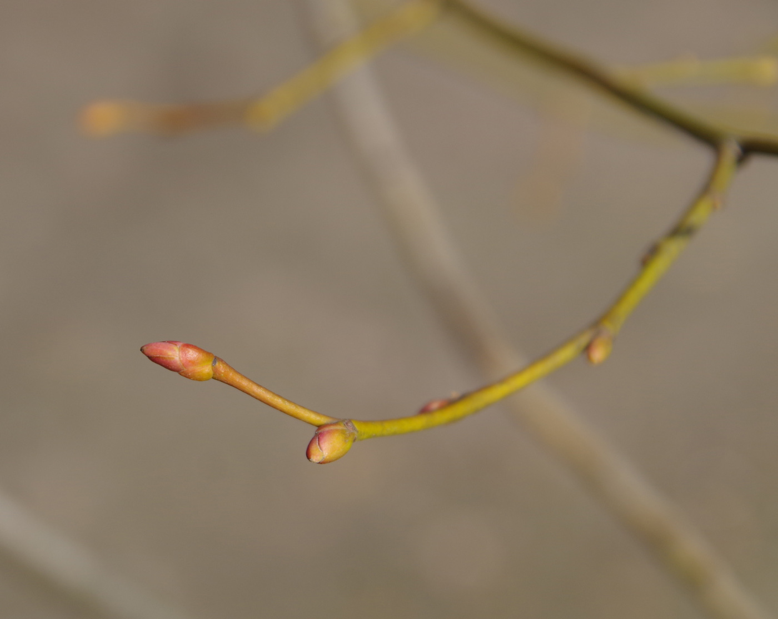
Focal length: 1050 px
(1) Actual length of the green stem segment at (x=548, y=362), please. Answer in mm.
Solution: Maybe 57 millimeters.
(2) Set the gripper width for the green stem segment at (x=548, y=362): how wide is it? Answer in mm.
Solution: About 2 millimeters, judging by the image.
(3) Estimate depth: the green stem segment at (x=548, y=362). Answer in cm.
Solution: Roughly 11.5 centimeters.
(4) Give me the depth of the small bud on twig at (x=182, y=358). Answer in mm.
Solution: It's 106 millimeters away.
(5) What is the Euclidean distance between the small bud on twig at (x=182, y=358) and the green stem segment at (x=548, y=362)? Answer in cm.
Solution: Somewhere around 3.9 centimeters.
